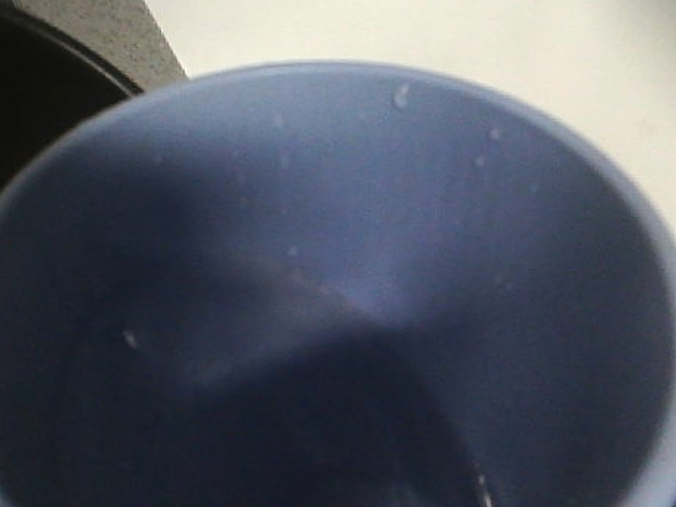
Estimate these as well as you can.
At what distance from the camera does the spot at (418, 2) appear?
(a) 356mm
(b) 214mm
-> (a) 356mm
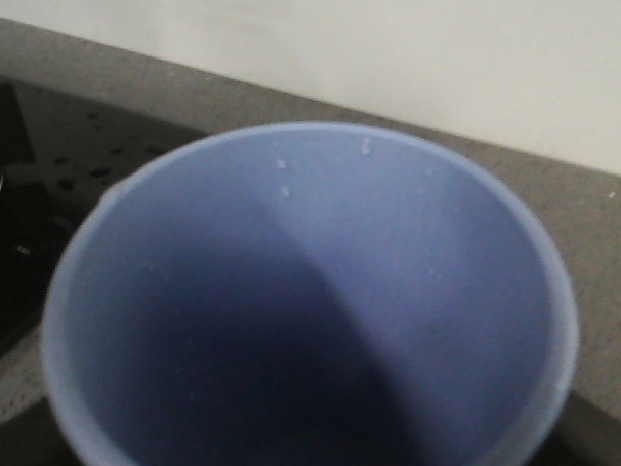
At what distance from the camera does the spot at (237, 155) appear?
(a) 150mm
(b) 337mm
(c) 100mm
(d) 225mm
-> (c) 100mm
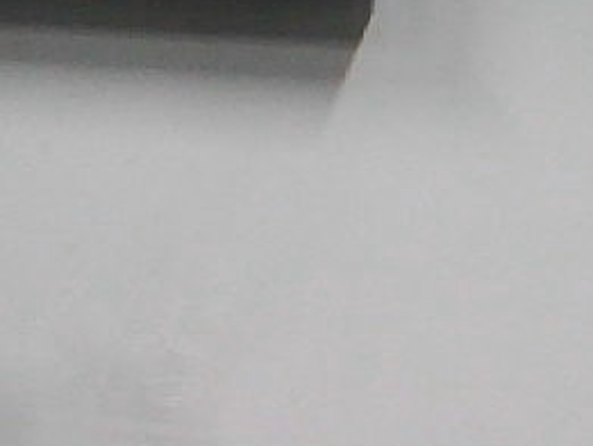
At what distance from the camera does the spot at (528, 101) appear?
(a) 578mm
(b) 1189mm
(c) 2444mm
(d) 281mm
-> (a) 578mm
